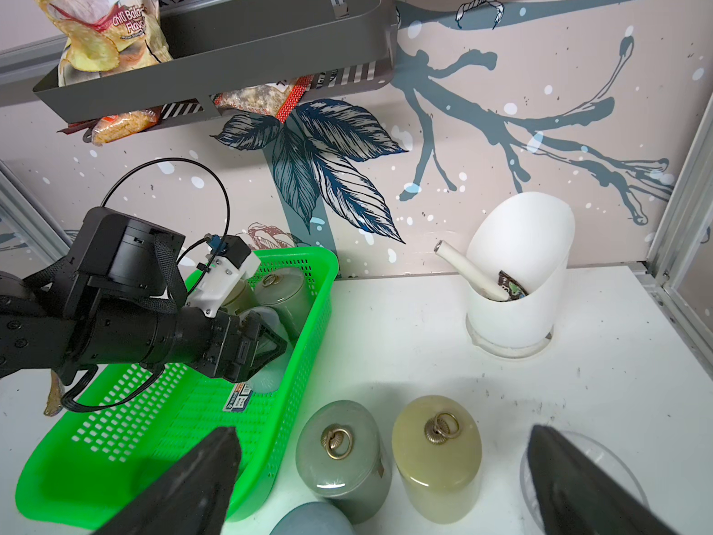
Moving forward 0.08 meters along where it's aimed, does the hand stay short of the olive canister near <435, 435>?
yes
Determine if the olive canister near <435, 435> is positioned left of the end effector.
no
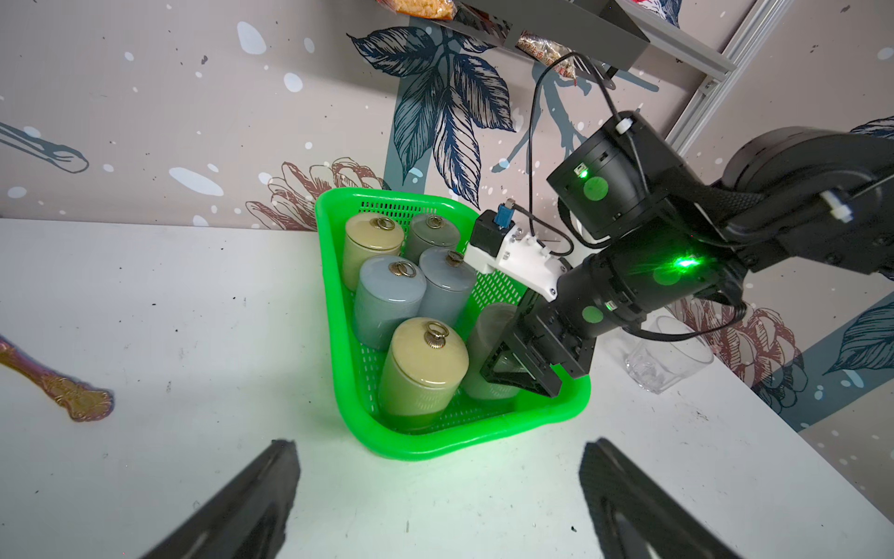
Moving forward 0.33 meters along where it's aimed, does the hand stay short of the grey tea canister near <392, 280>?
no
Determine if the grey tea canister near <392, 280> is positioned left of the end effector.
yes
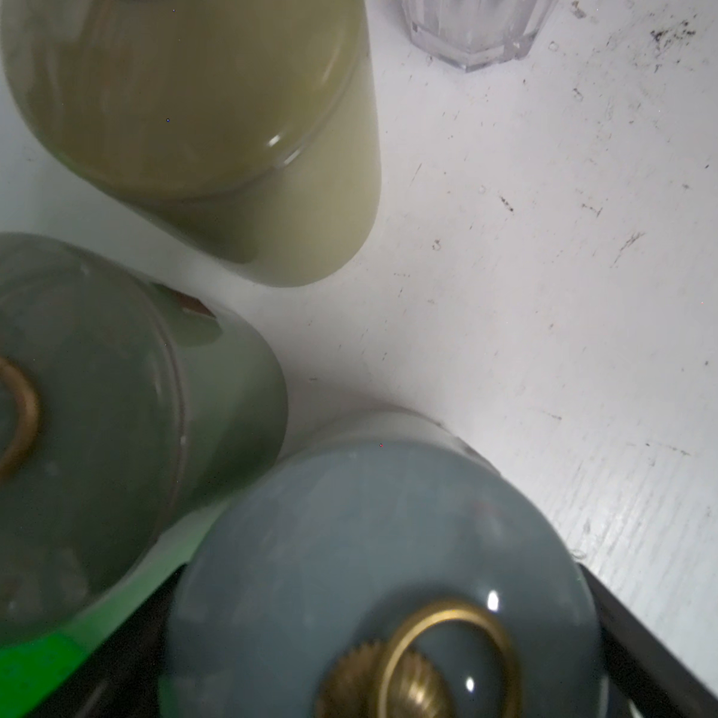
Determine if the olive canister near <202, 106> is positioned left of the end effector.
yes
